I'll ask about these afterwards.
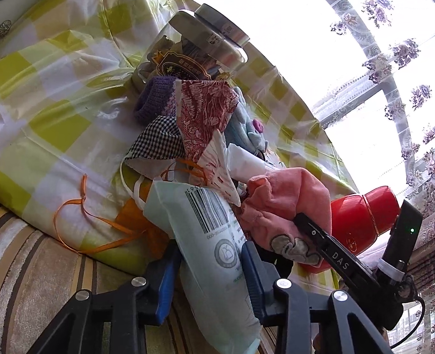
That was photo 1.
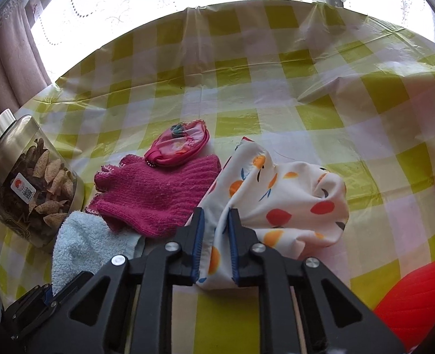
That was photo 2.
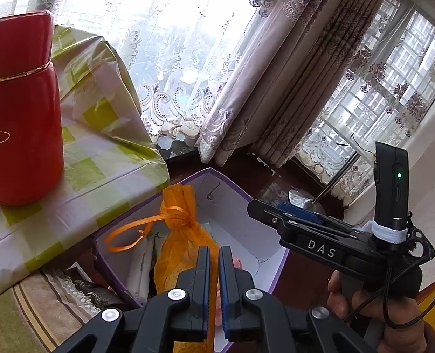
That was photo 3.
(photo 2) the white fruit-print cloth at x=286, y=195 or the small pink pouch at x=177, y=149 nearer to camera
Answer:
the white fruit-print cloth
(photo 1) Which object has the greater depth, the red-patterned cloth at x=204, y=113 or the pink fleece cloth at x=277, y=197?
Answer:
the pink fleece cloth
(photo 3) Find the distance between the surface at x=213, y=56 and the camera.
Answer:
around 99.8 centimeters
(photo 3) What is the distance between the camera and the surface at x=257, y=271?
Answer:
around 46.5 centimeters
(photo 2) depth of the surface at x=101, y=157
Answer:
around 24.3 centimeters
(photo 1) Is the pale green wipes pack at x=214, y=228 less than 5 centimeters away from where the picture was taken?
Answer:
nope
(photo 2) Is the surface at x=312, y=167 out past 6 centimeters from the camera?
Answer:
yep
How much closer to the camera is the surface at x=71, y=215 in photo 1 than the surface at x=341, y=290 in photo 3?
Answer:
2.7 centimeters
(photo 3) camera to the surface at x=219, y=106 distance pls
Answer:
around 121.0 centimeters
